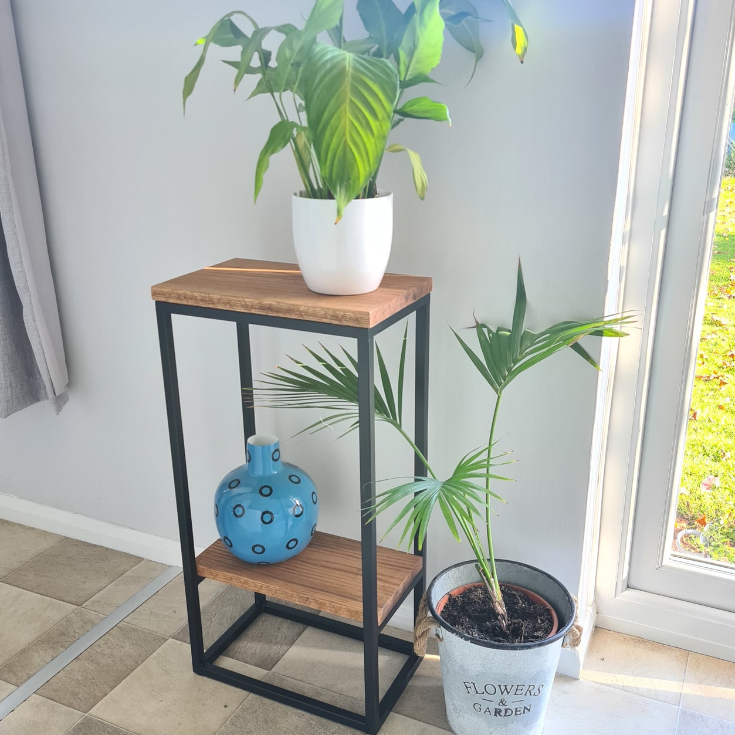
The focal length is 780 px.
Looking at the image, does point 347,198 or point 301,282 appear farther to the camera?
point 301,282

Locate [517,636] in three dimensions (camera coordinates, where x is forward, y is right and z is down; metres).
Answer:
(1.44, 0.28, 0.50)

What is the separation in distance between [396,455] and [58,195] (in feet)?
3.42

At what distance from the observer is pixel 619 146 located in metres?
1.34

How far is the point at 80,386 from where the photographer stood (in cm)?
206

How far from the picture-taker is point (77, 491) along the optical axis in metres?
2.18

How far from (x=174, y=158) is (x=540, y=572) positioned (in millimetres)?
1177

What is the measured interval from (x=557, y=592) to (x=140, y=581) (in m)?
1.09

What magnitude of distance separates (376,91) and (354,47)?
0.74 ft

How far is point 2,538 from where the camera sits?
221cm

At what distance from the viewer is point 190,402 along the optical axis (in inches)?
75.3

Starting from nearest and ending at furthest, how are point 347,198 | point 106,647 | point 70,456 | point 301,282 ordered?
1. point 347,198
2. point 301,282
3. point 106,647
4. point 70,456

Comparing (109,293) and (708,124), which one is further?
(109,293)

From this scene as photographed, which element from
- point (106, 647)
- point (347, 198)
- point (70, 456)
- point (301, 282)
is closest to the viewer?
point (347, 198)

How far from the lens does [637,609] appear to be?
1765 mm

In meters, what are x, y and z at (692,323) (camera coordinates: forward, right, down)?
(1.55, 0.64, -0.09)

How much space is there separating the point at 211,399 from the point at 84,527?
2.10 feet

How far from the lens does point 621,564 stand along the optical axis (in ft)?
5.74

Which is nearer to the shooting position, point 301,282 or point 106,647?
point 301,282

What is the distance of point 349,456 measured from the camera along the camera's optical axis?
1762mm

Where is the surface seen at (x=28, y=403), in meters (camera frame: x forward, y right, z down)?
(2.02, -0.89, 0.10)

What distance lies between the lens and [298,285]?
54.8 inches

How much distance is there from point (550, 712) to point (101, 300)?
1.40m
